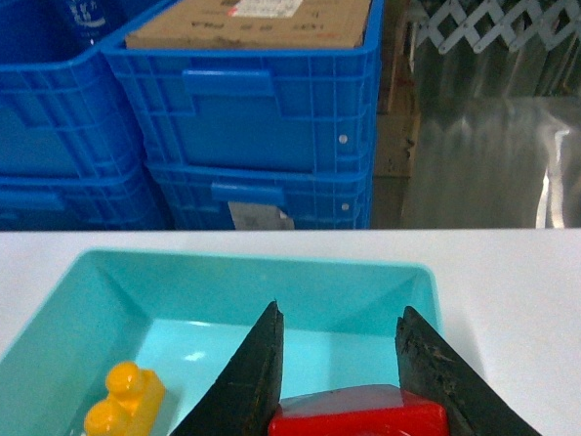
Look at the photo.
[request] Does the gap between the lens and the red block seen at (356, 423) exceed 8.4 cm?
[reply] No
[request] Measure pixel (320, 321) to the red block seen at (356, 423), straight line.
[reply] 32.1 cm
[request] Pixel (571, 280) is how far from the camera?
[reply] 42.1 cm
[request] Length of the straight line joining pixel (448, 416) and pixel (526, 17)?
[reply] 147.3 cm
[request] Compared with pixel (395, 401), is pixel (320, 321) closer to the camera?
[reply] No
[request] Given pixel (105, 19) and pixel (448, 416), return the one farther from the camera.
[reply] Pixel (105, 19)
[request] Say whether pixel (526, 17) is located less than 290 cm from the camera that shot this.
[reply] Yes
